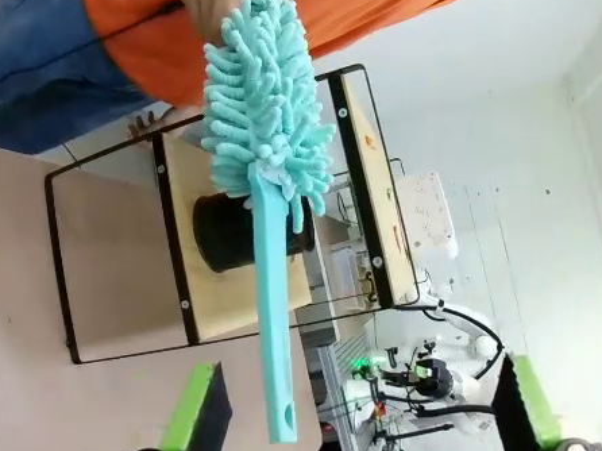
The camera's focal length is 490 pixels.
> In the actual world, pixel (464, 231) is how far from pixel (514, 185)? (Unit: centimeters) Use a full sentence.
A string stretched from pixel (464, 231) to pixel (514, 185) would measure 50.9 centimeters.
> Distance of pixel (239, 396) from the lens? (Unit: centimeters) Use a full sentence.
The estimated depth of pixel (239, 396) from the camera is 81.8 centimeters.
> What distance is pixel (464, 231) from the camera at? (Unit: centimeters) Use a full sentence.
The z-distance from the camera to pixel (464, 231) is 347.9 centimeters.
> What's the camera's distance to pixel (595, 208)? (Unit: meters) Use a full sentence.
The depth of pixel (595, 208) is 3.154 meters.
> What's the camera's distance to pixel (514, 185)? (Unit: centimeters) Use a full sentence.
In this image, the depth of pixel (514, 185) is roughly 336.2 centimeters.
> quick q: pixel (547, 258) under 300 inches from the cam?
Yes.
